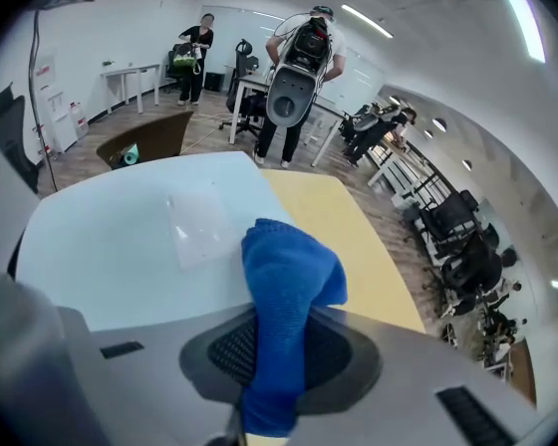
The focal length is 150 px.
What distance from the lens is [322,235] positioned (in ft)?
0.876

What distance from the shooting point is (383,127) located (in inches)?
77.81

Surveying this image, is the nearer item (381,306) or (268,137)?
(381,306)

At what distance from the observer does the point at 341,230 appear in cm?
29.1

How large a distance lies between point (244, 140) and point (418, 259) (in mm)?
2998

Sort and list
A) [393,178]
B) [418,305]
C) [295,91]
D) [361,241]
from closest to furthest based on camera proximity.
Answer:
[361,241], [295,91], [418,305], [393,178]

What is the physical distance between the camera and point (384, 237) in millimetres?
1627

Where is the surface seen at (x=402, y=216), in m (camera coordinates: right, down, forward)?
(2.189, -0.132, 2.206)

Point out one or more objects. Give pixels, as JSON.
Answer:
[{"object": "blue cloth", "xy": [287, 271]}]

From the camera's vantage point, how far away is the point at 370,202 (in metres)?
2.014

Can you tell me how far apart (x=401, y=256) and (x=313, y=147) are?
87.22 inches

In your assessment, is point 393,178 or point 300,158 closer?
point 300,158

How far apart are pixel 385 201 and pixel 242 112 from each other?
2572 mm

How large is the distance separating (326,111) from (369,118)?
4.278ft

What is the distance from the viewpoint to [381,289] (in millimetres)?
230

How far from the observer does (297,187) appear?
0.330 meters

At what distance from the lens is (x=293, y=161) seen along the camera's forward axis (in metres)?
1.933

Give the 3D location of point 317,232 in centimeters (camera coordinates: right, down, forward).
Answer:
(7.0, 1.7, 26.8)
